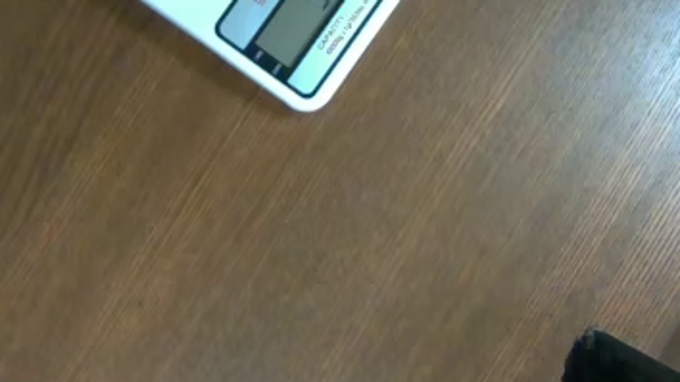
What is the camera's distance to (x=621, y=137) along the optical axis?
0.316 m

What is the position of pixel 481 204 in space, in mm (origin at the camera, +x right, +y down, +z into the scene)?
(68, 6, 313)

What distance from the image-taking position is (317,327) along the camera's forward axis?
30.9cm

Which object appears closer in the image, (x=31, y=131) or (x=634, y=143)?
(x=31, y=131)

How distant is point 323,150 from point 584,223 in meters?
0.132

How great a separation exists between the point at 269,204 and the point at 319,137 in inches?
1.61

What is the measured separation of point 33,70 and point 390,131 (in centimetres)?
18.0

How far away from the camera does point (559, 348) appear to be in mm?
318

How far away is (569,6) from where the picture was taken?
1.022 feet

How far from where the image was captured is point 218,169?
302 millimetres

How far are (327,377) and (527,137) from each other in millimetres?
152

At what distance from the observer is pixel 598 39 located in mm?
313

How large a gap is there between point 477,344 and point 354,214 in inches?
3.41

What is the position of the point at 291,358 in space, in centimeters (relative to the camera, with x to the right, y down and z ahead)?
(-2.5, 8.0, 30.9)

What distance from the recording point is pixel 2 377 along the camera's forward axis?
29.9 centimetres

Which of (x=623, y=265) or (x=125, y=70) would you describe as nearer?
(x=125, y=70)

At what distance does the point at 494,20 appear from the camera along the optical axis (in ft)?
1.014

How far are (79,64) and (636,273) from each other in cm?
29.2

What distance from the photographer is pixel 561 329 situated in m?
0.318

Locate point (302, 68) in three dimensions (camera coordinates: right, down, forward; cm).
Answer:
(-1.8, -5.7, 28.7)
